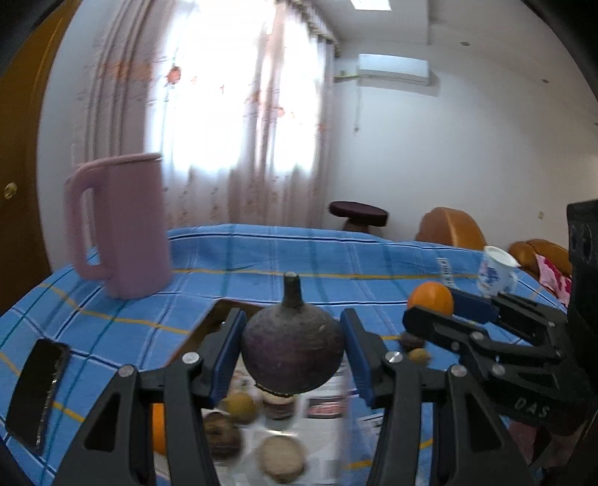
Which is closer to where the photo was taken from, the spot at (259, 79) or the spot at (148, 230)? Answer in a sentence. The nearer one is the spot at (148, 230).
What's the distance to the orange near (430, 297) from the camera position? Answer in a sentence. It's 12 cm away.
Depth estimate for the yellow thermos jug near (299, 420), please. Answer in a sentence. I can't tell, because I don't see any yellow thermos jug.
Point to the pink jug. (120, 224)
